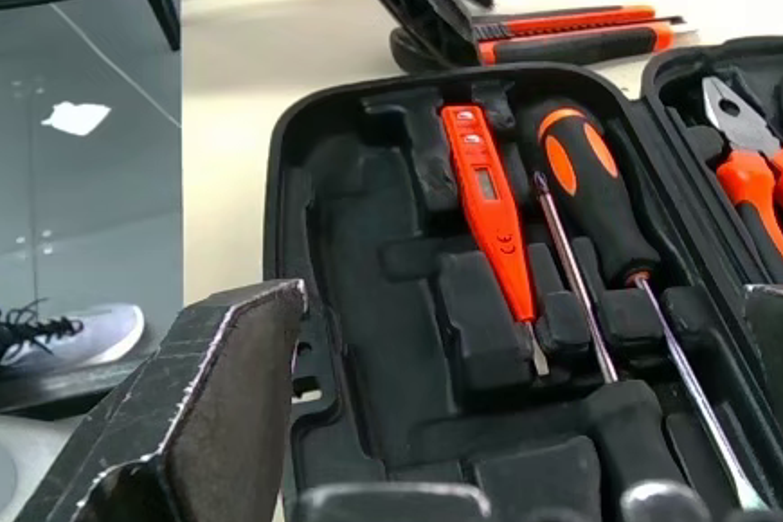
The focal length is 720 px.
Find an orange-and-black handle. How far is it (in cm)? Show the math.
Position in the image: (587, 186)
Endpoints: (560, 204), (621, 178)
Apparent size = sqrt((621 - 560)^2 + (204 - 178)^2) = 66 px
Actual size: about 2.4 cm
Distance from the camera = focal length * actual size / apparent size = 720 * 2.4 / 66 = 26.2 cm
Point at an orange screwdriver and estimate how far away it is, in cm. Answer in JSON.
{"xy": [483, 188], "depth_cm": 25.7}
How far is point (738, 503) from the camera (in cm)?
19.6
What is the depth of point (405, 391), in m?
0.224
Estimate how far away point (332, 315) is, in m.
0.222
